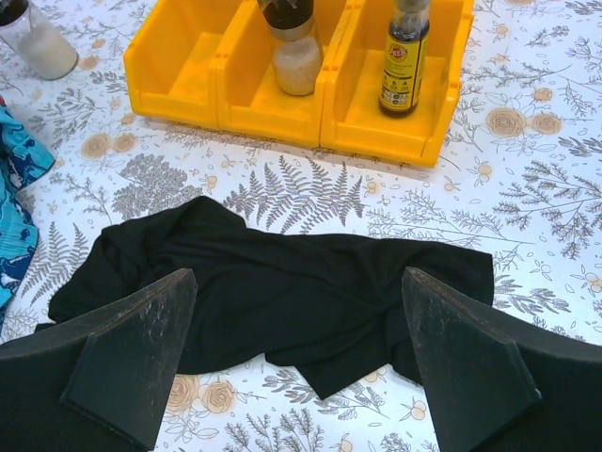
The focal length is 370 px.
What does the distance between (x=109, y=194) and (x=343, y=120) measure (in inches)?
11.51

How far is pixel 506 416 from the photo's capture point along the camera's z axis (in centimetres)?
7.3

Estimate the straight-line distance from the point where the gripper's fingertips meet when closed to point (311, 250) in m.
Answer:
0.193

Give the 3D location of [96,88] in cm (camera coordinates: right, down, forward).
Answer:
(-29.1, -20.2, 52.0)

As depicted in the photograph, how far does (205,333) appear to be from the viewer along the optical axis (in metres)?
0.343

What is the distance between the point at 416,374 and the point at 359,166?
217mm

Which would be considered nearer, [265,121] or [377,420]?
[377,420]

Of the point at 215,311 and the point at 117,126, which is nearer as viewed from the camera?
the point at 215,311

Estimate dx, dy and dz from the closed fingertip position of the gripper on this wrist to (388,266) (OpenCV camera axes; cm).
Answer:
(7.7, 1.2, 17.4)

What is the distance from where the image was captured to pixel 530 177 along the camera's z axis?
37.0cm

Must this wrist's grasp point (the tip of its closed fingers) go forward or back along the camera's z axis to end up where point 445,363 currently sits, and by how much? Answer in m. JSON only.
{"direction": "back", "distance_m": 0.045}

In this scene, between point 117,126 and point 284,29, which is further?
point 117,126

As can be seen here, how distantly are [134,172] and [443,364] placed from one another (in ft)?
1.432

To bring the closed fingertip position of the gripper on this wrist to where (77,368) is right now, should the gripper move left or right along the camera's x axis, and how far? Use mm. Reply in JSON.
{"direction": "left", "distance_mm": 43}

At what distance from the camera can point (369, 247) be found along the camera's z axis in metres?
0.333

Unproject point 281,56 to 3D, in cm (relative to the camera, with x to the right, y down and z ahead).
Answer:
(-2.2, -19.3, 41.1)

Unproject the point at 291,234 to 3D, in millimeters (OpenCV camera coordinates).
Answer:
(-11, 4, 387)

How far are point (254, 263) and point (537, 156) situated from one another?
0.309m

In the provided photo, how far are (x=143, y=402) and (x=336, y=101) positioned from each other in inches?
13.17

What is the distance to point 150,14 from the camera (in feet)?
1.439

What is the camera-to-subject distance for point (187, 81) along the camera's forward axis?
1.617ft

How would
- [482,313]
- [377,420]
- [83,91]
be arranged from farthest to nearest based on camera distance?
[83,91]
[377,420]
[482,313]

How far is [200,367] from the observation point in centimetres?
33.9

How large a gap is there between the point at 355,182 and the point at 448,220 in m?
0.103

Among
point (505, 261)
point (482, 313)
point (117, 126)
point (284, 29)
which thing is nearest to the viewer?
point (482, 313)

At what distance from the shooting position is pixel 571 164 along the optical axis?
1.210ft

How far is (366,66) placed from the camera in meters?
0.454
